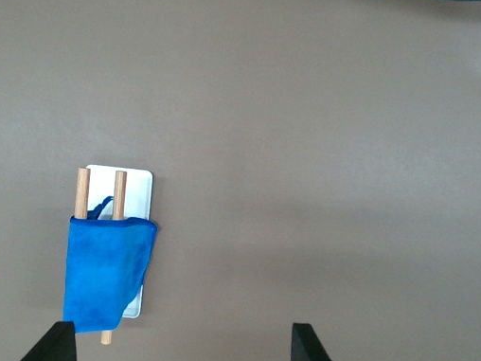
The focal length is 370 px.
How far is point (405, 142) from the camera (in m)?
0.596
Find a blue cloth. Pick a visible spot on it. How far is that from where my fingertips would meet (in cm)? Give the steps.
Where the fingertips would meet: pixel (183, 345), depth ~ 16.4 cm
Blue cloth: pixel (107, 250), depth ~ 48.3 cm
Ahead = object depth - fingertip depth = 48.3 - 16.4 = 31.9 cm
Right of the fingertips ~ -12.0 cm
Down from the fingertips ~ -0.5 cm
Straight-line distance = sqrt(ahead**2 + right**2 + down**2) = sqrt(31.9**2 + (-12.0)**2 + (-0.5)**2) = 34.1 cm
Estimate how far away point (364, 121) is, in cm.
59.1
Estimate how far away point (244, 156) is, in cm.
59.1
